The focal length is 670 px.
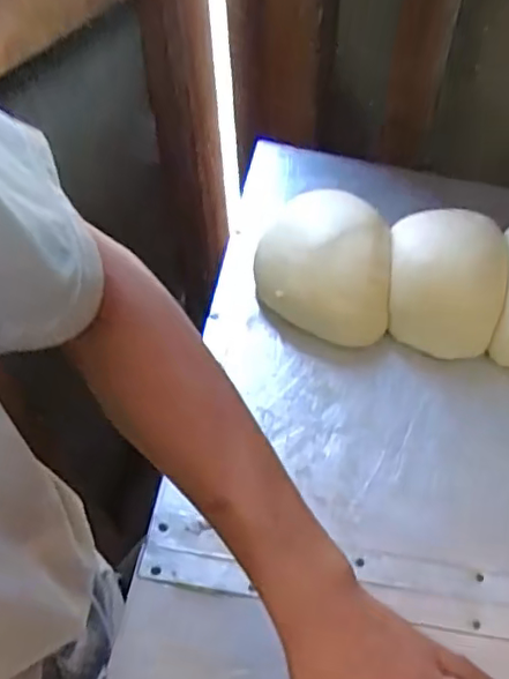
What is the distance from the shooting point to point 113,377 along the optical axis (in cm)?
37.3

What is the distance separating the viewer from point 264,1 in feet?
2.335

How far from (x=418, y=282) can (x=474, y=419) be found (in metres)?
0.130

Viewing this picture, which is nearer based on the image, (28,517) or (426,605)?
(28,517)

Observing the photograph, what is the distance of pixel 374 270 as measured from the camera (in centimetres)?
54.6

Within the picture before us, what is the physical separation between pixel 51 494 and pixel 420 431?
0.299 m

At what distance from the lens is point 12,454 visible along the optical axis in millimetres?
331

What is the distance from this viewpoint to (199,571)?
18.82 inches

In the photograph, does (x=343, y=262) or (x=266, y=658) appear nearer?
(x=266, y=658)

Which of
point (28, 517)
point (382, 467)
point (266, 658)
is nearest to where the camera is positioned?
point (28, 517)

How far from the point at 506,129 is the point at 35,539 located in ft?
2.583

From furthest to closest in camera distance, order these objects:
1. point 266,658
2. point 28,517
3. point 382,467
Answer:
point 382,467 > point 266,658 > point 28,517

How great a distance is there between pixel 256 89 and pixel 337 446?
1.740ft

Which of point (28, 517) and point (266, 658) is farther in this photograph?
point (266, 658)

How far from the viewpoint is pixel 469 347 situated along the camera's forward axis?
593 millimetres

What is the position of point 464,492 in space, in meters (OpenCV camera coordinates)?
(0.170, 0.124, 0.511)

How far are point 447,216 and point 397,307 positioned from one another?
0.090 metres

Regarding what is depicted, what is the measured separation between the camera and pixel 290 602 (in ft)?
1.085

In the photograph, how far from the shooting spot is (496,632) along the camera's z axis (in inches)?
17.68

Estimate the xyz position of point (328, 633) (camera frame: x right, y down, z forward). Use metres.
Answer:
(0.037, 0.150, 0.321)

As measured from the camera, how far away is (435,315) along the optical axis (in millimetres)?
591

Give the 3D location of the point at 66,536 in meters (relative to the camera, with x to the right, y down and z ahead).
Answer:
(-0.107, 0.115, 0.385)

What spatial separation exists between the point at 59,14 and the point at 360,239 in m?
0.288
